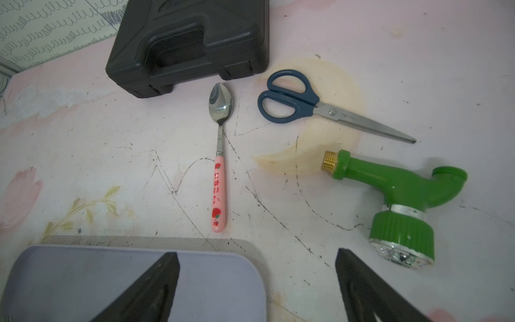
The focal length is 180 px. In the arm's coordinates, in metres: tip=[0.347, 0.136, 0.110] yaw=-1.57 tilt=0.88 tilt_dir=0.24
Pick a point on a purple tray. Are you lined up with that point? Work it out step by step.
Purple tray: pixel (222, 287)
Going straight down, the gripper lands at: (282, 250)
Offset right in the image: about -0.061 m
Offset up in the image: about -0.033 m
Image right, in the arm's axes = (cos(yaw), sin(yaw)) = (cos(-1.57), sin(-1.57)) = (0.001, -1.000)
Image up, in the arm's axes = (-sin(yaw), cos(yaw)) = (1.000, 0.001)
Move = offset right * image right + offset up * image up = -0.061 * (0.001, -1.000) + (-0.033) * (1.000, 0.001) = (-0.033, 0.061) m
Target = tip + move = (0.347, 0.136) + (-0.033, 0.061) = (0.314, 0.197) m
Distance to move = sqrt((-0.033)^2 + 0.061^2) = 0.069 m
Lined up (within 0.02 m)? 0.069 >= 0.02, so no
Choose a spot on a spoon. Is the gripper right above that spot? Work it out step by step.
Spoon: pixel (220, 156)
Going straight down, the gripper lands at: (282, 250)
Offset right in the image: about -0.069 m
Offset up in the image: about 0.097 m
Image right, in the arm's axes = (cos(yaw), sin(yaw)) = (cos(-1.57), sin(-1.57)) = (0.001, -1.000)
Image up, in the arm's axes = (-sin(yaw), cos(yaw)) = (1.000, 0.001)
Move = offset right * image right + offset up * image up = -0.069 * (0.001, -1.000) + 0.097 * (1.000, 0.001) = (0.097, 0.069) m
Target = tip + move = (0.347, 0.136) + (0.097, 0.069) = (0.444, 0.205) m
Distance to move = sqrt(0.097^2 + 0.069^2) = 0.119 m
Lined up (within 0.02 m)? 0.119 >= 0.02, so no
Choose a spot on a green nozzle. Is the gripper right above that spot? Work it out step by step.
Green nozzle: pixel (401, 195)
Going straight down, the gripper lands at: (282, 250)
Offset right in the image: about 0.102 m
Offset up in the image: about 0.041 m
Image right, in the arm's axes = (cos(yaw), sin(yaw)) = (cos(-1.57), sin(-1.57)) = (0.001, -1.000)
Image up, in the arm's axes = (-sin(yaw), cos(yaw)) = (1.000, 0.001)
Move = offset right * image right + offset up * image up = 0.102 * (0.001, -1.000) + 0.041 * (1.000, 0.001) = (0.041, -0.102) m
Target = tip + move = (0.347, 0.136) + (0.041, -0.102) = (0.388, 0.034) m
Distance to move = sqrt(0.041^2 + (-0.102)^2) = 0.110 m
Lined up (within 0.02 m)? 0.110 >= 0.02, so no
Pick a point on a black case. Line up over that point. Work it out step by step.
Black case: pixel (189, 41)
Going straight down, the gripper lands at: (282, 250)
Offset right in the image: about -0.105 m
Offset up in the image: about 0.240 m
Image right, in the arm's axes = (cos(yaw), sin(yaw)) = (cos(-1.57), sin(-1.57)) = (0.001, -1.000)
Image up, in the arm's axes = (-sin(yaw), cos(yaw)) = (1.000, 0.001)
Move = offset right * image right + offset up * image up = -0.105 * (0.001, -1.000) + 0.240 * (1.000, 0.001) = (0.240, 0.105) m
Target = tip + move = (0.347, 0.136) + (0.240, 0.105) = (0.587, 0.241) m
Distance to move = sqrt(0.240^2 + 0.105^2) = 0.262 m
Already lined up (within 0.02 m)? 0.262 >= 0.02, so no
